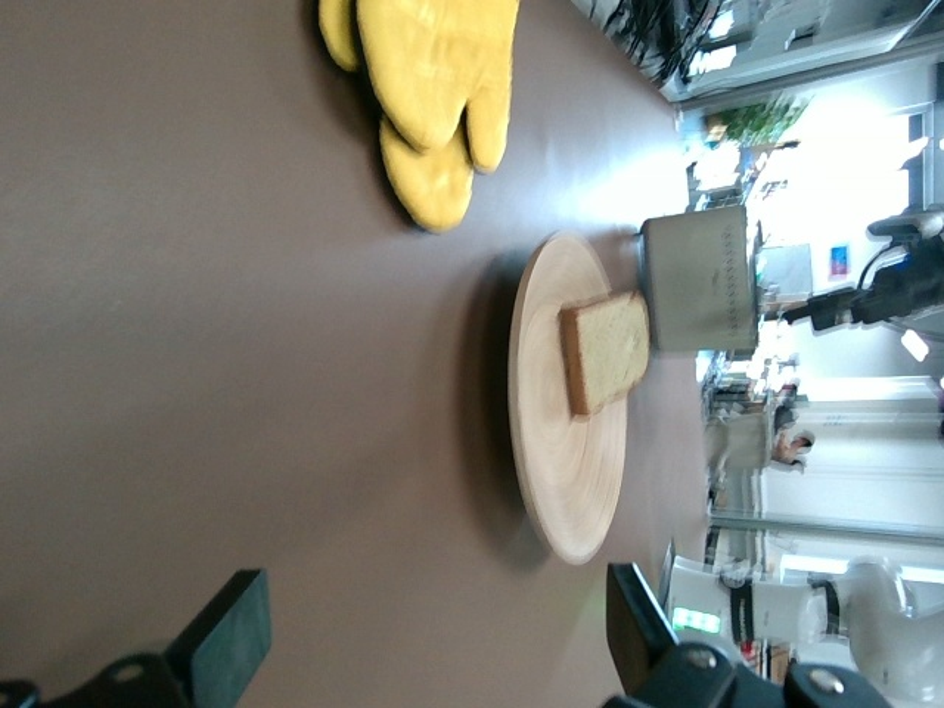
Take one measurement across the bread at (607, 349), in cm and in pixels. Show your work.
Physical size ~ 10.8 cm
Endpoints: (601, 299), (613, 399)
Size in the image = sqrt((613 - 601)**2 + (399 - 299)**2) = 101 px
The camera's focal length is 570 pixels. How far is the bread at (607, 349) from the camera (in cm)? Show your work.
Distance from the camera = focal length * physical size / size in the image = 570 * 10.8 / 101 = 61.0 cm
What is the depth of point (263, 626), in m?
0.147
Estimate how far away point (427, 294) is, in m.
0.394
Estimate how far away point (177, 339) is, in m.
0.230
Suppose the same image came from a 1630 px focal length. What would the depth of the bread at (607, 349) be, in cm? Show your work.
Distance from the camera = focal length * physical size / size in the image = 1630 * 10.8 / 101 = 174.3 cm
